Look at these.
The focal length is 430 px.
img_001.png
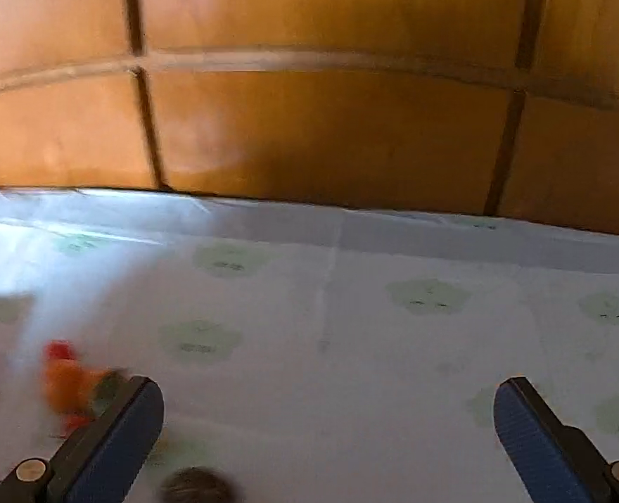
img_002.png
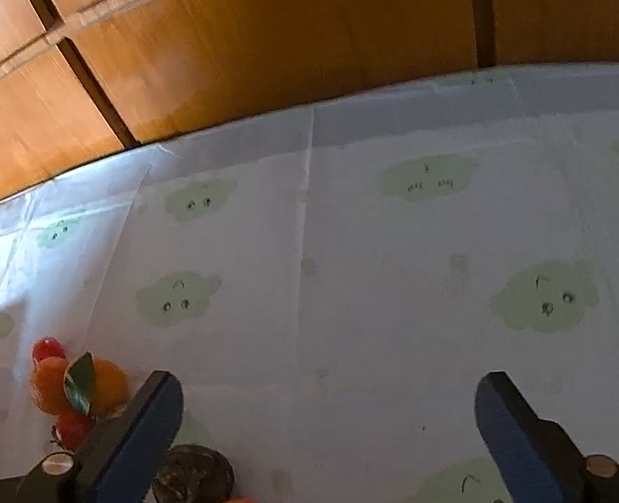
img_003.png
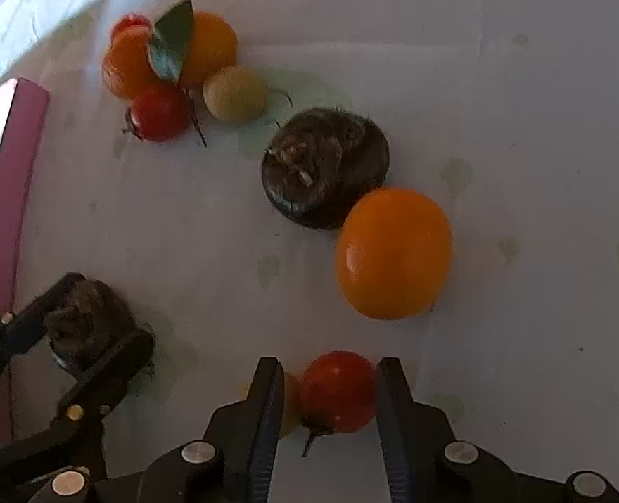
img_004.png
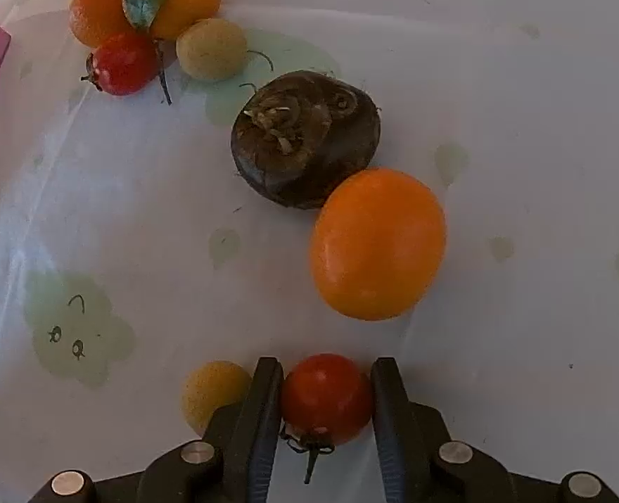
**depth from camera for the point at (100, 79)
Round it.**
Roughly 15 centimeters

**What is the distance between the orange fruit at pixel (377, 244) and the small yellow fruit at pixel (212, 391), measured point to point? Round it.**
Roughly 6 centimeters

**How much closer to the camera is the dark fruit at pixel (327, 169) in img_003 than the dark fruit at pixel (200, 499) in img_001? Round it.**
7 centimeters

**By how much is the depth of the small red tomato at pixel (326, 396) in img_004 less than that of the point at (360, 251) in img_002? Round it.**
16 centimeters

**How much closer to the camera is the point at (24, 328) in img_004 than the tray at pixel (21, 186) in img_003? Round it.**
8 centimeters

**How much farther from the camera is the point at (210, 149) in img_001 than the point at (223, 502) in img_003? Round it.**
39 centimeters

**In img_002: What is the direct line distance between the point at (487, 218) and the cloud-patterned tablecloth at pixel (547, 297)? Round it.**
Roughly 7 centimeters

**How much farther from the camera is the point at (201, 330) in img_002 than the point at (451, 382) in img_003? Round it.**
14 centimeters

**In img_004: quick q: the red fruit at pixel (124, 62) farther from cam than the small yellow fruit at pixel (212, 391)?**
Yes

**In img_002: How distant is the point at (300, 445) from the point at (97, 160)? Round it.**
Roughly 39 centimeters

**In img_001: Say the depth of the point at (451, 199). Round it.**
Roughly 45 centimeters

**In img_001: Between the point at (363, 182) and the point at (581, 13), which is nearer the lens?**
The point at (581, 13)

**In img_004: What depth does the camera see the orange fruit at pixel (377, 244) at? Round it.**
Roughly 10 centimeters

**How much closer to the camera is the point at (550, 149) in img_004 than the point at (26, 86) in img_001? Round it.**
31 centimeters

